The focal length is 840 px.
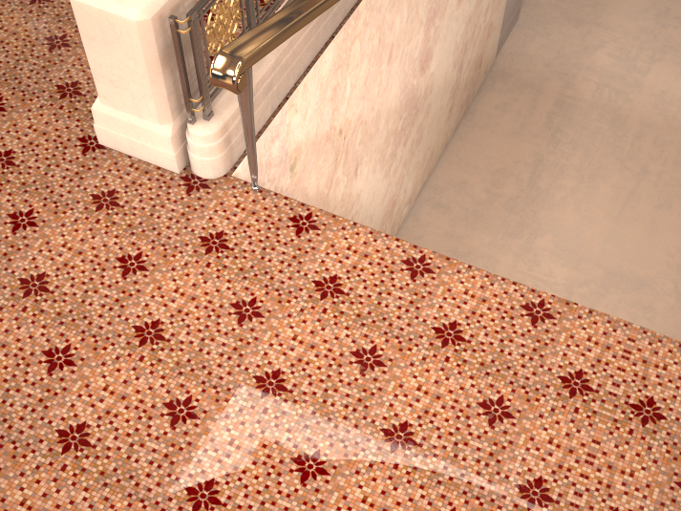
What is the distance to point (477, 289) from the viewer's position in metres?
3.70

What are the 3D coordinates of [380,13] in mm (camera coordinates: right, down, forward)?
(249, -1438, 5335)

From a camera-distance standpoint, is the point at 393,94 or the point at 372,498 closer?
the point at 372,498

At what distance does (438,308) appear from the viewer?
364cm

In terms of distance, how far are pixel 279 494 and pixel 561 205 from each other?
5674mm

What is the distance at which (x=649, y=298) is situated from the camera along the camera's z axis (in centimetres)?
739

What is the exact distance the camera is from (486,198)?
8.12m

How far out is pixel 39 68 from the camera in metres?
4.56

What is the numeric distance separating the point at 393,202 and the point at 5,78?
356 centimetres

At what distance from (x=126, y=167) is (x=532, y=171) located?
5.13 metres

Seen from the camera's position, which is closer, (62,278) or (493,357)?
(493,357)

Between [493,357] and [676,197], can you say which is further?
[676,197]

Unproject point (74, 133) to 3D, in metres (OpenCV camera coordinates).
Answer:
(-1.28, -0.58, 4.28)

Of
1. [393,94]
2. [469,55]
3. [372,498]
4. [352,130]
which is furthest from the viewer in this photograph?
[469,55]

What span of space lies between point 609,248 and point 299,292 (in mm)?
4869

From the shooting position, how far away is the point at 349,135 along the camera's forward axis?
5.56 m

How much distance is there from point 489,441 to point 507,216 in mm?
4979

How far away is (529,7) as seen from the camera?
32.7ft

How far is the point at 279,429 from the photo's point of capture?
10.7 feet

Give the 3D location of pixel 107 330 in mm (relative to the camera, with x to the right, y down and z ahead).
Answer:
(-969, 313, 3552)

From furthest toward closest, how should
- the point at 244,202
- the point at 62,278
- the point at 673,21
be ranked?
the point at 673,21, the point at 244,202, the point at 62,278

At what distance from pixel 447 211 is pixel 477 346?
459 centimetres

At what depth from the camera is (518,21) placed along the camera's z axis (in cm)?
980
